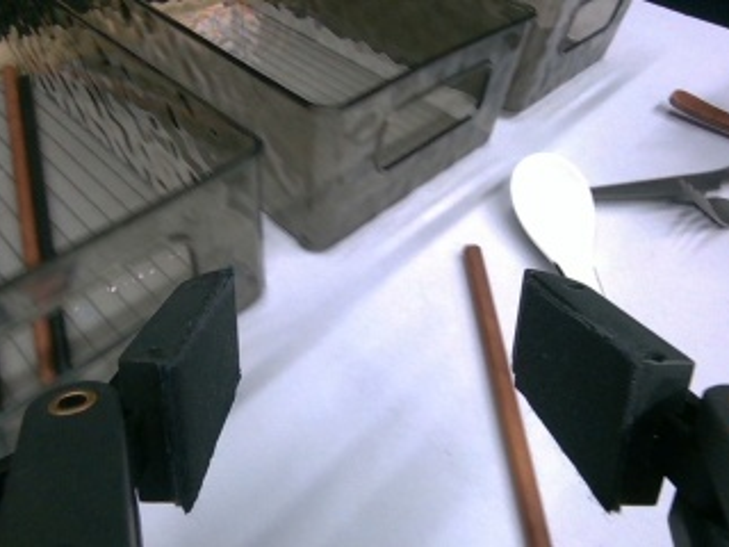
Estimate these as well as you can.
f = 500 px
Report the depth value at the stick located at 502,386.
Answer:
around 197 mm
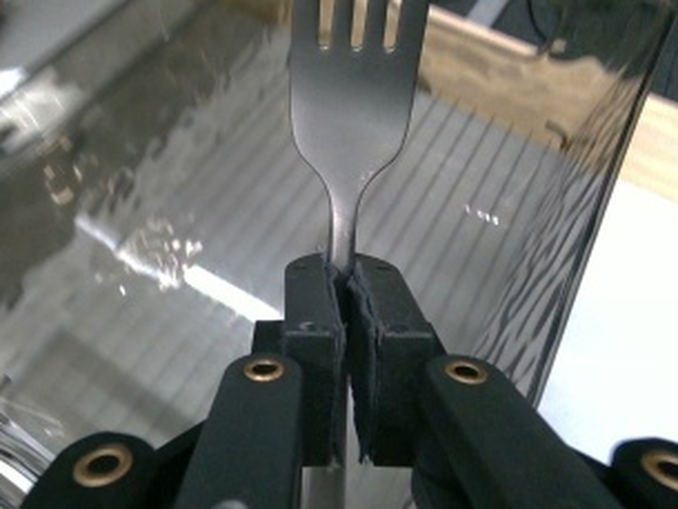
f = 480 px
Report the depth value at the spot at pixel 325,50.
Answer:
around 88 mm
